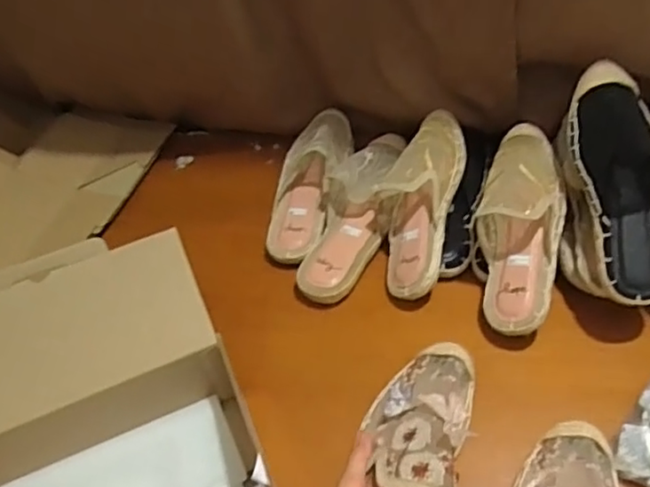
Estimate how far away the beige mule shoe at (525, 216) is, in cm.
64.0
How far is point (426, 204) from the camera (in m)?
0.662
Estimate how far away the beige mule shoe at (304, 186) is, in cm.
77.8
